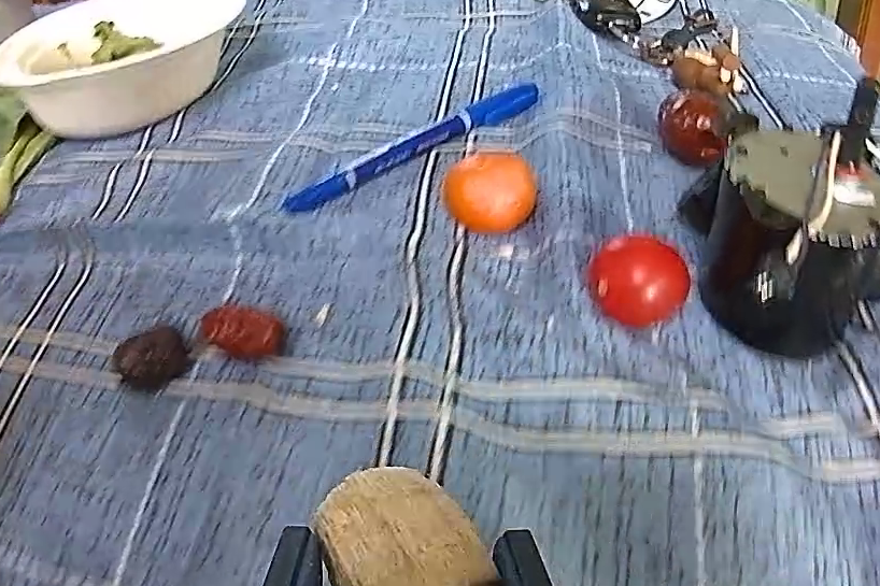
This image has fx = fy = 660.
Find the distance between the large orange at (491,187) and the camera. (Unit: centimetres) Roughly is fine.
22
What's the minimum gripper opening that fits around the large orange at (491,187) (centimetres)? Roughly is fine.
3
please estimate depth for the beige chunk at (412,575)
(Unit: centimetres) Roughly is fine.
11
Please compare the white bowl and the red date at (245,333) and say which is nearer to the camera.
red date
